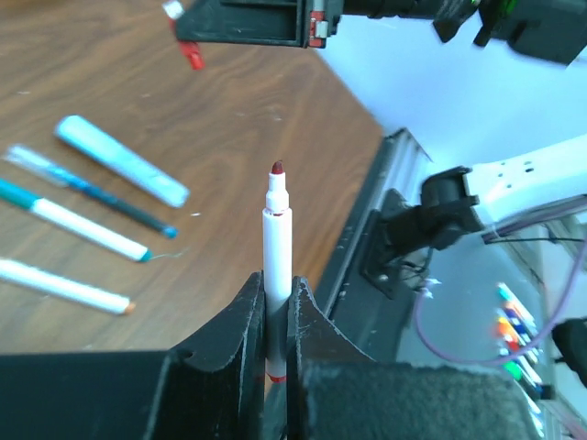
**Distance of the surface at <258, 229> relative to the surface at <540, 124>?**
~56.6 cm

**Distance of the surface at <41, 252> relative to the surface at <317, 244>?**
~29.2 cm

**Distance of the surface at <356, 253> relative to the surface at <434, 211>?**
~11.8 cm

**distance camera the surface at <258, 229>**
~40.7 cm

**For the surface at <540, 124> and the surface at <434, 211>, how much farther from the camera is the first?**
~18.7 cm

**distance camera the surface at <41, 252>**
~26.5 cm

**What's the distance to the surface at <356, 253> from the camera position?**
~49.9 cm

